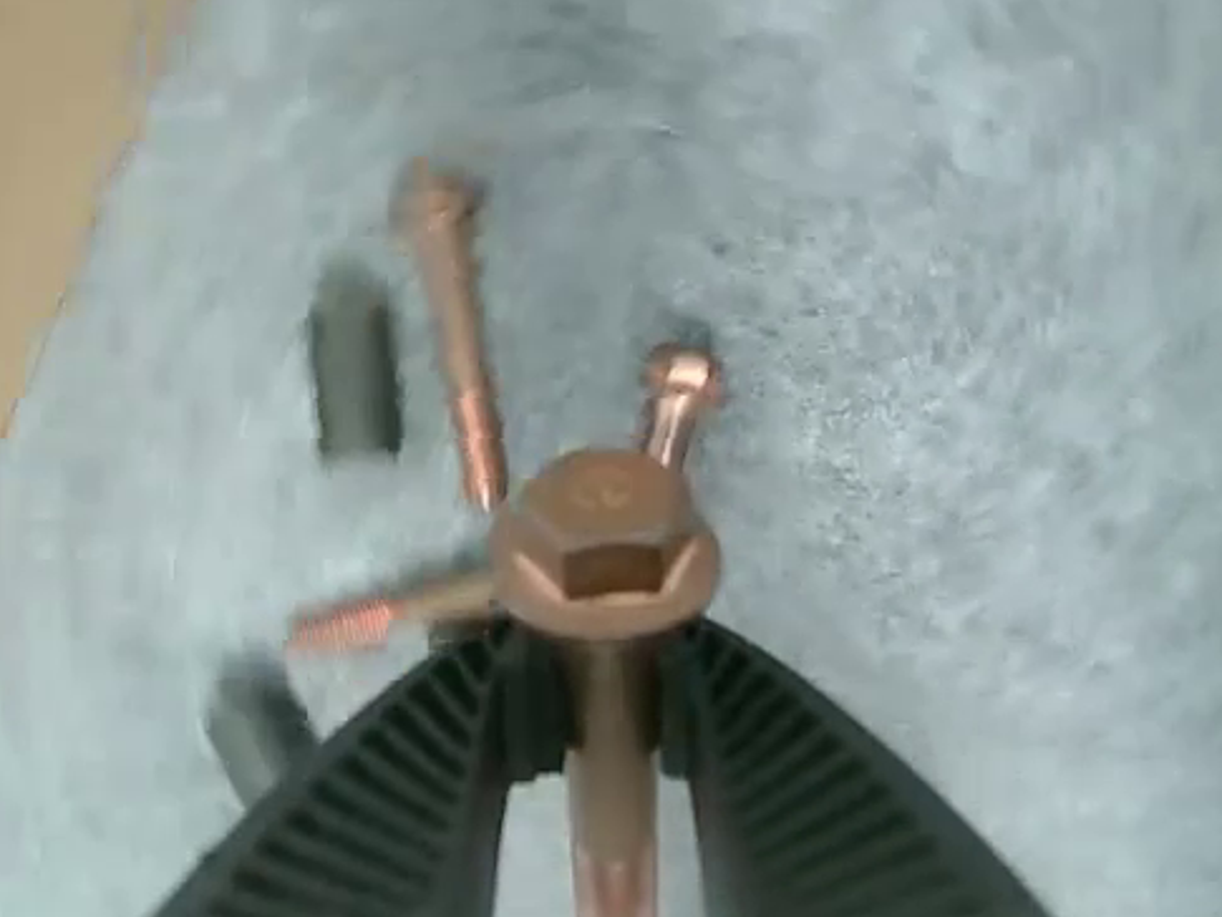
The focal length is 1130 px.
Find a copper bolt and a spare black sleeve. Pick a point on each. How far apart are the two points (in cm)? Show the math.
Copper bolt: at (603, 552), depth ~ 10.2 cm
Spare black sleeve: at (354, 374), depth ~ 24.5 cm
Gap across the image ~ 6.6 cm
Depth gap = 24.5 - 10.2 = 14.3 cm
Total distance = sqrt(gap across the image**2 + depth gap**2) = sqrt(6.6**2 + 14.3**2) = 15.7 cm
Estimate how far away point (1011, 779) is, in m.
0.26
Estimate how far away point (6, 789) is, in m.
0.28
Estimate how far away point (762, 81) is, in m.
0.25
